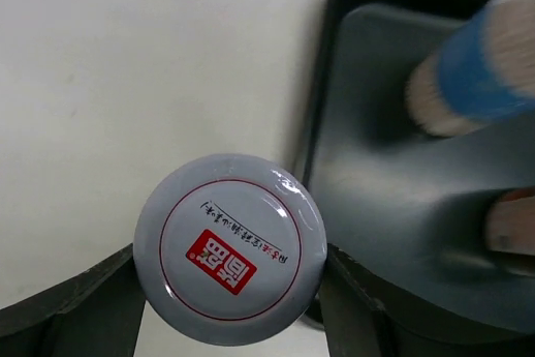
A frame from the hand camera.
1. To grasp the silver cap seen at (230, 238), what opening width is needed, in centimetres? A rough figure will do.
6 cm or so.
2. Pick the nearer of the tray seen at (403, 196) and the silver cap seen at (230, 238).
The silver cap, by the look of it.
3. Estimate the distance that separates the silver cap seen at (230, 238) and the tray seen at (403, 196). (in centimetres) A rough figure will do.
About 19 cm.
